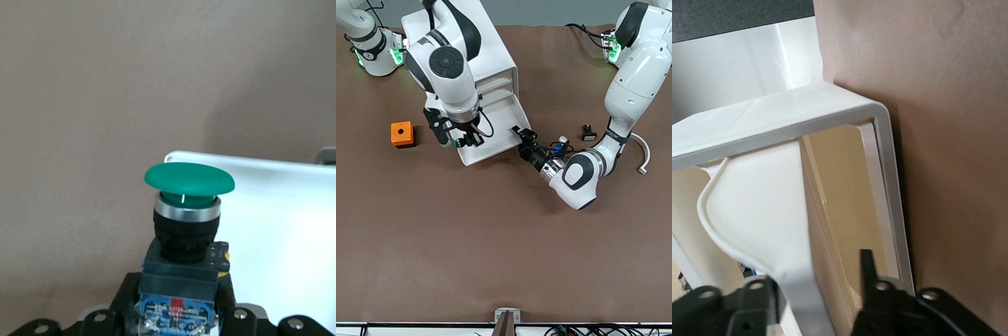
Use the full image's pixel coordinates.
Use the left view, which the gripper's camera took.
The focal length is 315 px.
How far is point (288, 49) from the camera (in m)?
0.327
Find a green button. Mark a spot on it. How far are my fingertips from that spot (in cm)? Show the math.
Where the fingertips would meet: pixel (177, 288), depth ~ 16.4 cm
Green button: pixel (188, 178), depth ~ 13.3 cm
Ahead = object depth - fingertip depth = 13.3 - 16.4 = -3.1 cm
Right of the fingertips ~ 0.7 cm
Down from the fingertips ~ -5.8 cm
Total distance = sqrt(ahead**2 + right**2 + down**2) = sqrt((-3.1)**2 + 0.7**2 + (-5.8)**2) = 6.6 cm
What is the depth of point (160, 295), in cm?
13.5
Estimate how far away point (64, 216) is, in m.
0.353
